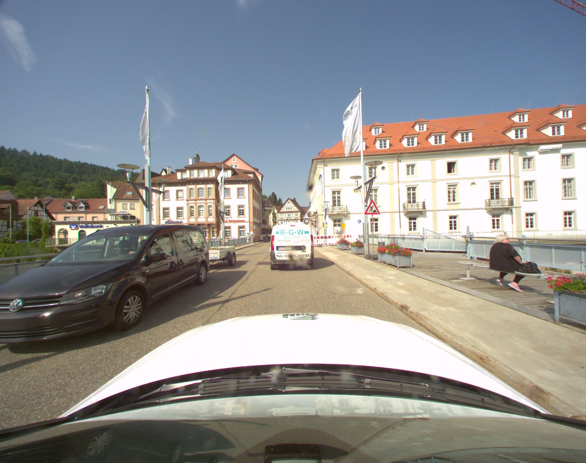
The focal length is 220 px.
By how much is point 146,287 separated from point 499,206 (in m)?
33.2

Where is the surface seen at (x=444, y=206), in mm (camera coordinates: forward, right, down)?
(25724, 17267, -2798)

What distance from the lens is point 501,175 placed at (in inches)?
980

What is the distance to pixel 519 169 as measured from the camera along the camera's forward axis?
80.6 ft

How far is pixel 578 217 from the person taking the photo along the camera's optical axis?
78.9 ft

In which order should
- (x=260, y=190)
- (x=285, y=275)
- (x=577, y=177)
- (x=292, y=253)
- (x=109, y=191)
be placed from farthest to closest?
1. (x=109, y=191)
2. (x=260, y=190)
3. (x=577, y=177)
4. (x=292, y=253)
5. (x=285, y=275)

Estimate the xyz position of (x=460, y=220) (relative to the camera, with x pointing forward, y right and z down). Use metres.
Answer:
(25.45, 19.00, -1.12)

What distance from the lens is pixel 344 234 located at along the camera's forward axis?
2733 cm

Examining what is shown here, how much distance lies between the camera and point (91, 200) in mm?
65542

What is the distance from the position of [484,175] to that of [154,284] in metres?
32.8

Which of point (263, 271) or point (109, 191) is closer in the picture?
point (263, 271)

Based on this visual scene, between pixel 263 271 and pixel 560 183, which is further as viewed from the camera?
pixel 560 183

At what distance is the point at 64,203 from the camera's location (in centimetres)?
6093

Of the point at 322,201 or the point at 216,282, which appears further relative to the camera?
the point at 322,201

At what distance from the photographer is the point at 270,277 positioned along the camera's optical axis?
7273 millimetres

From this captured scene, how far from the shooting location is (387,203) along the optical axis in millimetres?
26514

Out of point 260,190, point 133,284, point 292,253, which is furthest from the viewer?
point 260,190

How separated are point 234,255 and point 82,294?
7.13 m

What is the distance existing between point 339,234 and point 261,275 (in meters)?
20.6

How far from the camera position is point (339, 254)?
43.5 feet

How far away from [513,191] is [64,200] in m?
101

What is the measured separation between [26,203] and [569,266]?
260ft

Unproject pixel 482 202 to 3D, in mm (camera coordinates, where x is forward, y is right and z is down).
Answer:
(25152, 21254, -3131)
